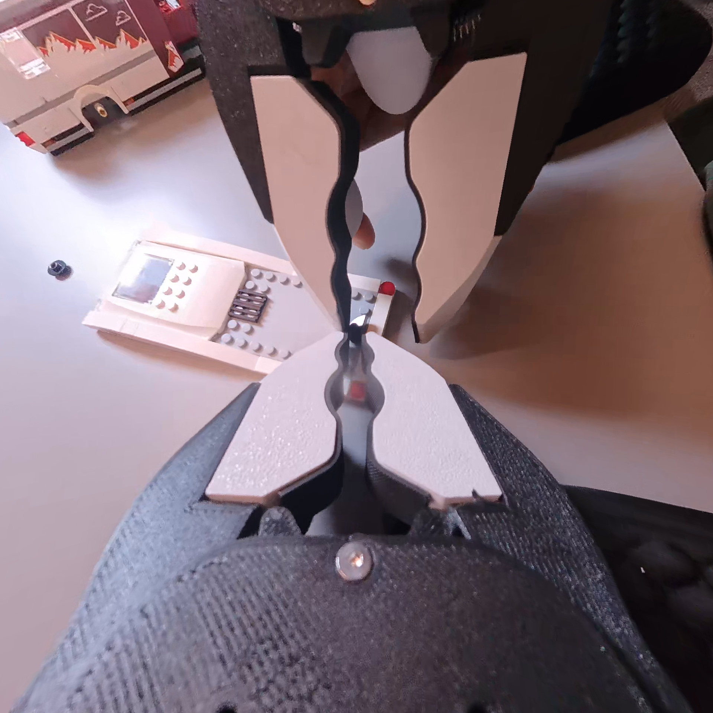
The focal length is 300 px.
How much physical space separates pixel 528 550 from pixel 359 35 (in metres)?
0.14

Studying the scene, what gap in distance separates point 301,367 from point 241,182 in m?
0.16

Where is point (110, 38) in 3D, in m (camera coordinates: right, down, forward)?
(-0.162, -0.210, 0.197)

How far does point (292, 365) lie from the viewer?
0.342ft

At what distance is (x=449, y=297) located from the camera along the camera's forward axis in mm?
109

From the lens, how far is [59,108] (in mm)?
207

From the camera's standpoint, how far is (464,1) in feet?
0.22

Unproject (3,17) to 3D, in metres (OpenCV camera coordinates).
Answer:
(-0.200, -0.192, 0.169)

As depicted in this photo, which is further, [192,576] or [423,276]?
[423,276]

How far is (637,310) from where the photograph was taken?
147 mm

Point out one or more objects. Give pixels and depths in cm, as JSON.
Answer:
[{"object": "loose black stud", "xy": [58, 267], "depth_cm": 18.4}, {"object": "brick-built camper van", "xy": [88, 65], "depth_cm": 20.0}]

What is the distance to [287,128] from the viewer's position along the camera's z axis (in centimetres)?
8.9

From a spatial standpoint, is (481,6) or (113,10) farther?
(113,10)

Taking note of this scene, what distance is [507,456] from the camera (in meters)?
0.07

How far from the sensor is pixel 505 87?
0.233 feet

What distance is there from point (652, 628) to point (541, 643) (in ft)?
0.32

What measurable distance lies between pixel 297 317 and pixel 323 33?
10.4 centimetres

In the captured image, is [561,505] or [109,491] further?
[109,491]
